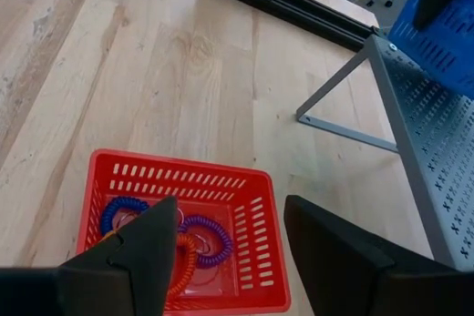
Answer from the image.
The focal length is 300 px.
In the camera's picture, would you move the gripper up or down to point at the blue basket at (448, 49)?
up
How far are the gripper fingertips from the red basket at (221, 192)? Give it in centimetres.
17.1
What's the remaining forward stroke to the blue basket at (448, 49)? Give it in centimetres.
15.9
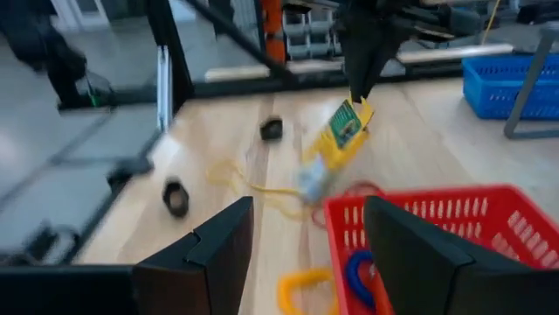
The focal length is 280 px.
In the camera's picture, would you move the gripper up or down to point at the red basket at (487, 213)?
down
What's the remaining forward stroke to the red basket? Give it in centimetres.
10.7
